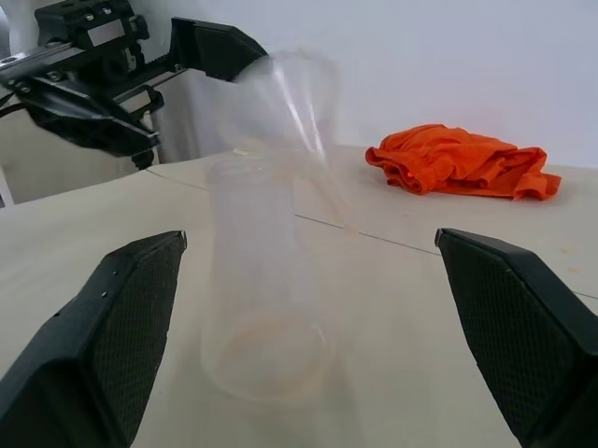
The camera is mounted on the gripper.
Judging by eye, the surface at x=287, y=395 is 20.6 centimeters from the camera.
Judging by eye, the surface at x=25, y=160 is 89.8 centimeters from the camera.
Judging by eye, the surface at x=311, y=383 is 21.4 centimeters from the camera.
Judging by eye, the surface at x=156, y=63 is 22.1 centimeters from the camera.
Judging by eye, the surface at x=31, y=50 is 16.9 centimeters from the camera.
Judging by eye, the surface at x=536, y=299 is 6.3 centimeters from the camera.
